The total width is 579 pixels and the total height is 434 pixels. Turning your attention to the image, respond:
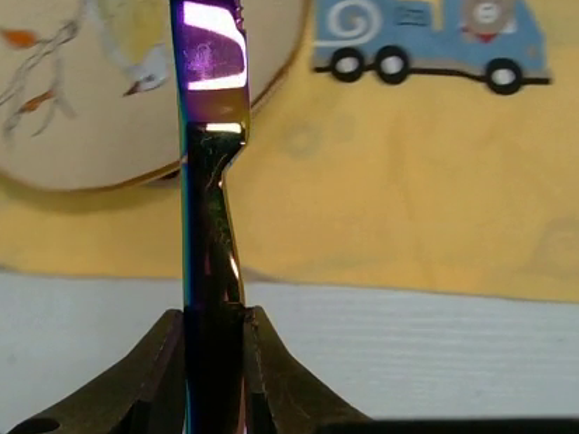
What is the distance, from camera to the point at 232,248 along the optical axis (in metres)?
0.146

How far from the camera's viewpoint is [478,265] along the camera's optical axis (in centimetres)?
26.9

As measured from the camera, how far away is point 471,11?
0.281 m

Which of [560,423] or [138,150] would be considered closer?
[560,423]

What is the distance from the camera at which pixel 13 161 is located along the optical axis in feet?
0.829

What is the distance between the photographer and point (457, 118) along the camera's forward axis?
0.276m

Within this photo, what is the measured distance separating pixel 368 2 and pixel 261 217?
11.8 cm

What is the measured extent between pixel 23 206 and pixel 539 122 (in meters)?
0.254

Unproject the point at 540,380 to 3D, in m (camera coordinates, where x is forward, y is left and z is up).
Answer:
(0.266, -0.117, -0.077)

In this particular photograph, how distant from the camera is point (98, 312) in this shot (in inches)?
10.34

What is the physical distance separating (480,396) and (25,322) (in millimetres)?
222

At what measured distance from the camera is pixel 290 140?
27.2 cm

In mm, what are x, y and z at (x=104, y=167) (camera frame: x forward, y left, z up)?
(259, 88, 24)

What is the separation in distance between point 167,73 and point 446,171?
141 mm

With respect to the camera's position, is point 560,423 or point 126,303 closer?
point 560,423

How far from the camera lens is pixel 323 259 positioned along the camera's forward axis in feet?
0.877

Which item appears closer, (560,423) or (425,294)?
(560,423)

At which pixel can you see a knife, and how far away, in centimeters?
[209,49], 14.3 centimeters
